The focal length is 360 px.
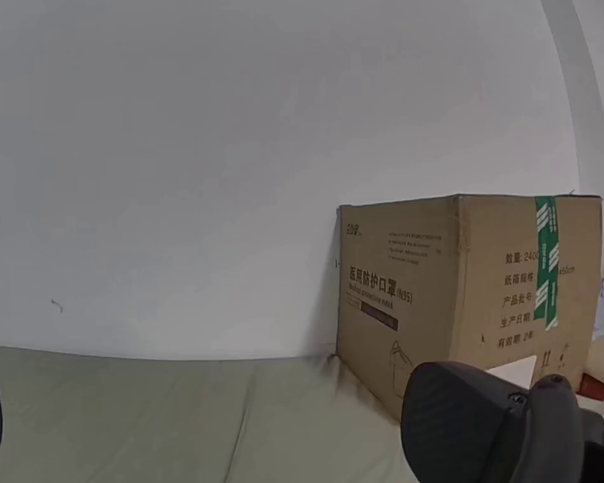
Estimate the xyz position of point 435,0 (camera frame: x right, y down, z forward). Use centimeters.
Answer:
(65.1, -98.8, 129.9)

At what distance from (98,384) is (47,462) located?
37.6 cm

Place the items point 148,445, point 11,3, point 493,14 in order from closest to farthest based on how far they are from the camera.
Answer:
point 148,445
point 11,3
point 493,14

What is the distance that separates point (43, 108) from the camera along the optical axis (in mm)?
920

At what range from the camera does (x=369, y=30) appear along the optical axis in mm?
1224

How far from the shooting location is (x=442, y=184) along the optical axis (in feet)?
4.325

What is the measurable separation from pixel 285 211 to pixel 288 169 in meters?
0.135

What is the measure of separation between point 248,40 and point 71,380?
121.9 centimetres

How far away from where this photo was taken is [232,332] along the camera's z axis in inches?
44.93

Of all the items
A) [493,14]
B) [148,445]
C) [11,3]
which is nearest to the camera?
[148,445]

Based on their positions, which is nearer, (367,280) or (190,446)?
(190,446)

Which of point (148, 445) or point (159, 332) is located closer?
point (148, 445)

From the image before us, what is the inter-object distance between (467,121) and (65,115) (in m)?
1.507

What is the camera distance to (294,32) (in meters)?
1.148

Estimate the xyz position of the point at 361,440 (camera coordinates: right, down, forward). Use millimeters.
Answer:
(145, 410, 694)

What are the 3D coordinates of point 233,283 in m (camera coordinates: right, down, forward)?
(-0.214, 0.134, 1.135)

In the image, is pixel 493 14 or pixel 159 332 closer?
pixel 159 332

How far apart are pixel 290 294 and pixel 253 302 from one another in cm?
12.2

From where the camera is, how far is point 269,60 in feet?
3.706

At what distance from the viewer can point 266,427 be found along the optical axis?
734 mm

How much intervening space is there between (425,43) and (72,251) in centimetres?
152.8

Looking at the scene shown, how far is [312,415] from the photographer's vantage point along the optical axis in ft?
2.632

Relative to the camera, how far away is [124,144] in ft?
3.324
